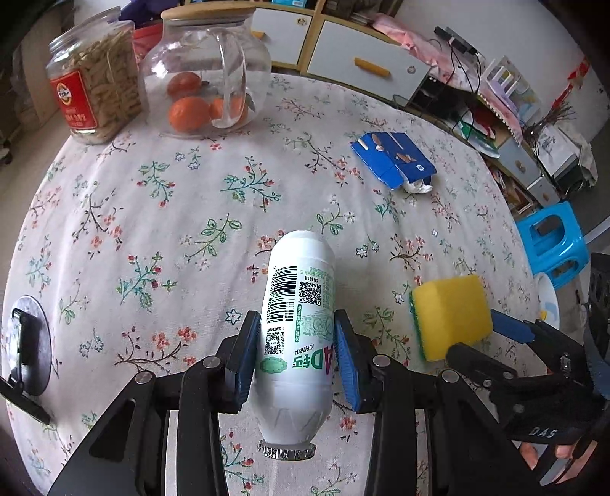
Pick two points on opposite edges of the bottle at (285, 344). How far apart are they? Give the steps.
Real span ≈ 3.1 cm
Endpoints: (258, 344), (332, 346)
Span in the image = √((332 - 258)² + (346 - 344)²) = 74 px
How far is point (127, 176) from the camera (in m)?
0.15
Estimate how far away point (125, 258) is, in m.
0.13
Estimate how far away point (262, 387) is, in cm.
7.9
